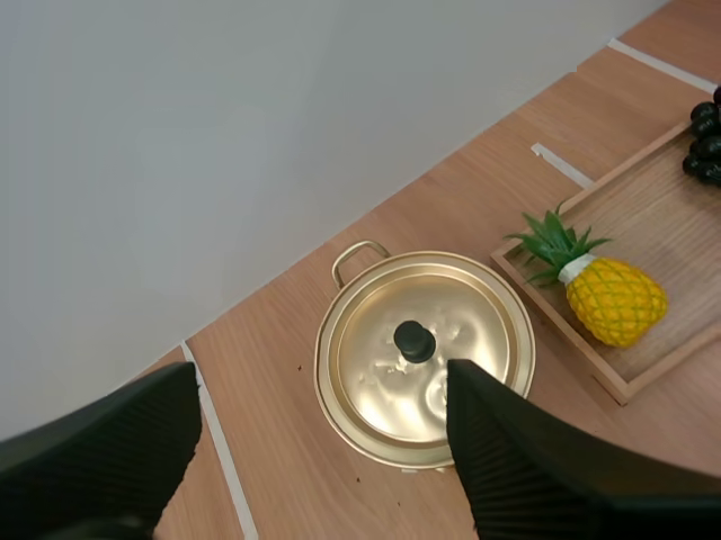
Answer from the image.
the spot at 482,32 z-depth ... 0.408 metres
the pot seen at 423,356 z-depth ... 0.321 metres
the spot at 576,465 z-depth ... 0.061 metres
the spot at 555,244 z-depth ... 0.354 metres
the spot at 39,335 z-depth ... 0.394 metres
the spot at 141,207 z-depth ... 0.357 metres
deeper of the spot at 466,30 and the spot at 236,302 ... the spot at 236,302
